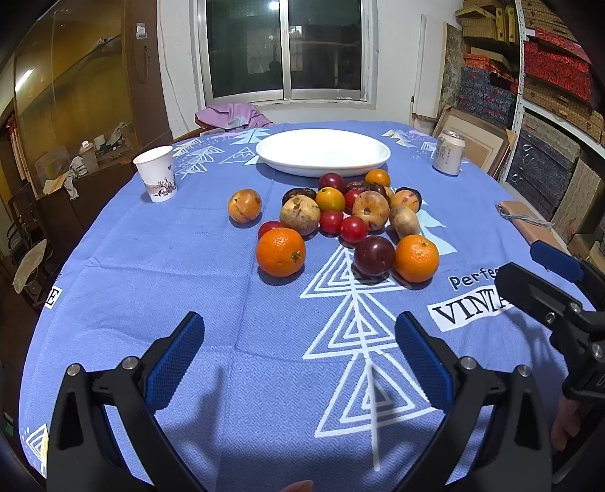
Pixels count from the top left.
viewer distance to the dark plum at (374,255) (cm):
20
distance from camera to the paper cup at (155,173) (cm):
31
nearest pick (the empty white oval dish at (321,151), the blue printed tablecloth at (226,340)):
blue printed tablecloth
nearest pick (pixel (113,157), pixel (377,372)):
pixel (377,372)
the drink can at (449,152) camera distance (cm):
38
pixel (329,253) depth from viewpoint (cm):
25
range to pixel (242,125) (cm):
105
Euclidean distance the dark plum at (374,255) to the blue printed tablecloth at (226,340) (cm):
15
